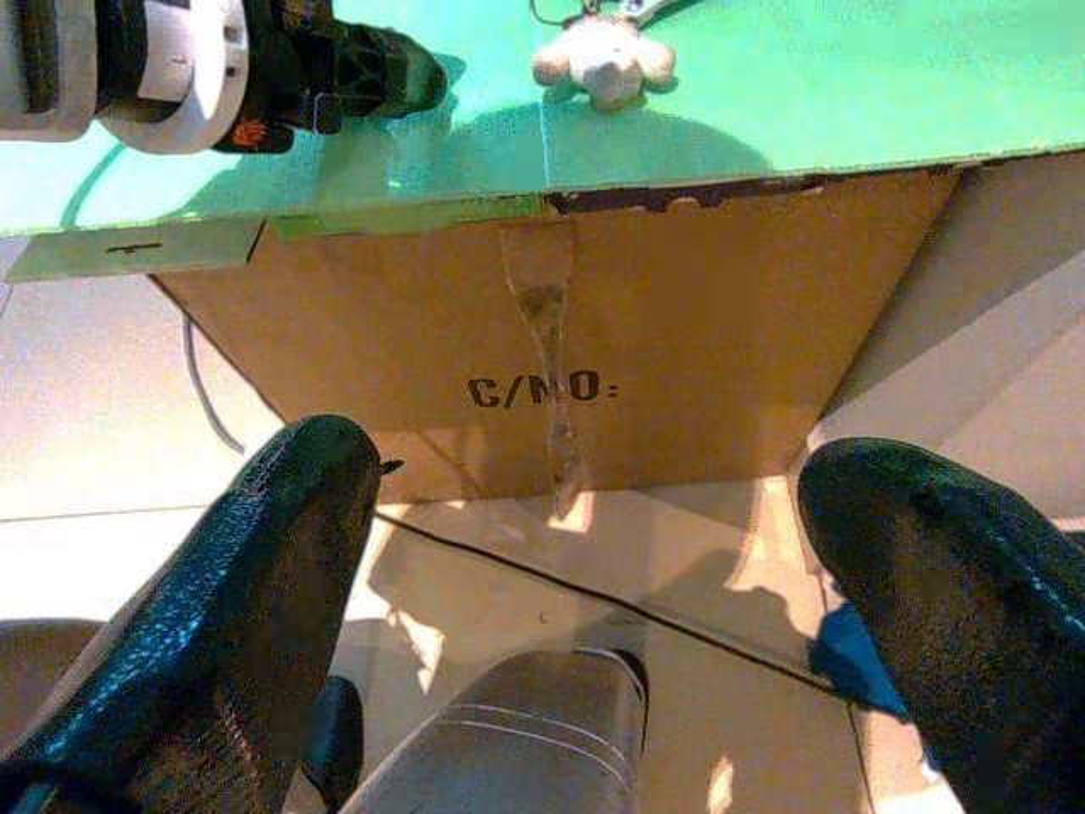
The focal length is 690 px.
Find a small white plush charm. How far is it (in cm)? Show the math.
Pixel: (600, 51)
Edges: (556, 39), (662, 84)
Size in the image = √((662 − 556)² + (84 − 39)²) = 115 px
Actual size ≈ 4.6 cm
Distance = focal length × actual size ÷ size in the image = 690 × 4.6 ÷ 115 = 27.6 cm
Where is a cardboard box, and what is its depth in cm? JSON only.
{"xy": [721, 314], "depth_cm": 48.4}
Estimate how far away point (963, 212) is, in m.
0.403
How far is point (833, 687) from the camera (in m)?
0.680
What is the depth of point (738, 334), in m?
0.510
